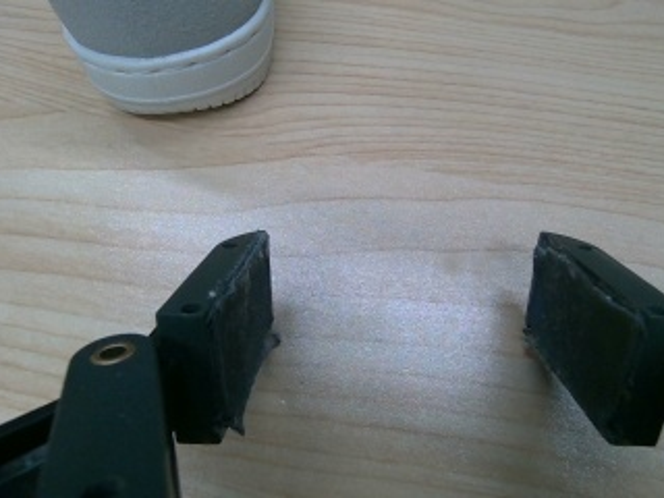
For this image, determine the depth of the surface at column 511, row 171. 12.7 cm.
How far into the scene is the surface at column 345, row 38, counting from the camera? 15.7 cm.
Need depth of the surface at column 73, row 457 from the camera. 4.9 cm.
Which of these two is further from the camera: the surface at column 291, row 171, the surface at column 247, row 345? The surface at column 291, row 171.
